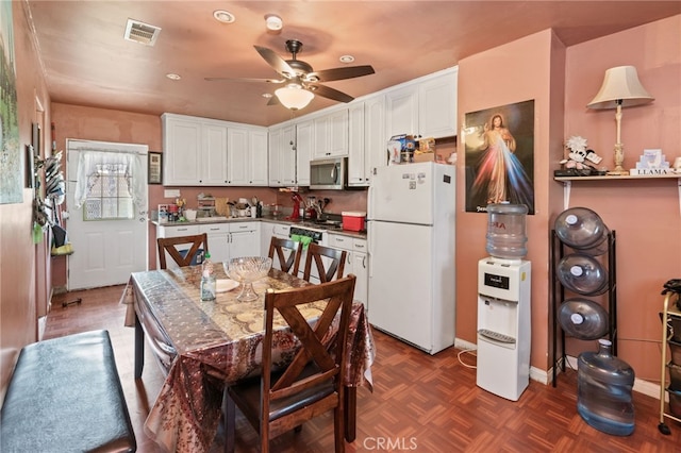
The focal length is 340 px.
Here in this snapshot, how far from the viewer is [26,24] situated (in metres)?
2.21

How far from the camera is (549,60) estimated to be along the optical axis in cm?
244

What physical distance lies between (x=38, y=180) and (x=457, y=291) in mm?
3633

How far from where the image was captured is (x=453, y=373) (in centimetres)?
270

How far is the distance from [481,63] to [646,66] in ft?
3.53

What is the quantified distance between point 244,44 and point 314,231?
2.29 m

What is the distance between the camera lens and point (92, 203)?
4.83m

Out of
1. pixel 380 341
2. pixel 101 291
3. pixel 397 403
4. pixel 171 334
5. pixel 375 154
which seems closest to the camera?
pixel 171 334

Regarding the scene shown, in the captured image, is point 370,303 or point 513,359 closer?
point 513,359

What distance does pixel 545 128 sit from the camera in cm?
250

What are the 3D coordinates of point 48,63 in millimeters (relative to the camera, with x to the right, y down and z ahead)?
(-2623, -1467, 3082)

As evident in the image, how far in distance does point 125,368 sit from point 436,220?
9.07ft

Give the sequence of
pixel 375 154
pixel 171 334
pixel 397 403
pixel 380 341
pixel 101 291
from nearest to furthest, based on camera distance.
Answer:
pixel 171 334, pixel 397 403, pixel 380 341, pixel 375 154, pixel 101 291

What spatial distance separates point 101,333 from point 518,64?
3.46 meters

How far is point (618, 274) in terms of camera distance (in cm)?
251

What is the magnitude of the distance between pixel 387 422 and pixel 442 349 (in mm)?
1160

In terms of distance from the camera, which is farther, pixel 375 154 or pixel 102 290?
pixel 102 290

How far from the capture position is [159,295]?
2004mm

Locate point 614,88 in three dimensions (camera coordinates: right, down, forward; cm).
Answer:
(179, -90, 225)

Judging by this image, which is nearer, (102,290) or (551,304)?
(551,304)

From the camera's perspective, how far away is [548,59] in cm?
244

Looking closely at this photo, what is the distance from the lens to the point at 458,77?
3.01m

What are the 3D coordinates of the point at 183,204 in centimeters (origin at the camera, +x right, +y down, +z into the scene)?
(-243, -34, 532)
